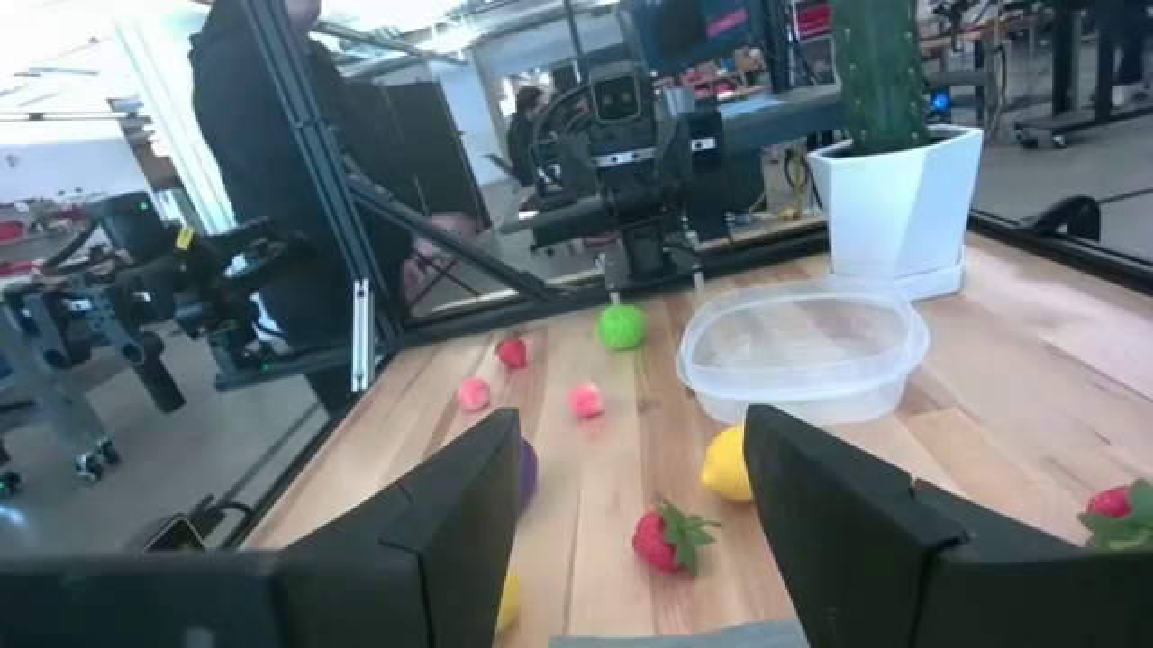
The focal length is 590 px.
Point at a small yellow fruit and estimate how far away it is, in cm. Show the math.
Location: (726, 474)
Edge pixels: (719, 433), (728, 500)
Apparent size = sqrt((728 - 719)^2 + (500 - 433)^2) = 68 px
True size: about 3.9 cm
Depth = focal length * true size / apparent size = 590 * 3.9 / 68 = 33.8 cm
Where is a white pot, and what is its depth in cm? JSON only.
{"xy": [894, 195], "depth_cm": 50.2}
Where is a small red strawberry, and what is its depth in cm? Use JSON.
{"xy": [510, 350], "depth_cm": 63.8}
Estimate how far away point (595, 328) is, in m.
0.689
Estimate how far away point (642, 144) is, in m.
0.562
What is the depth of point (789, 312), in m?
0.541
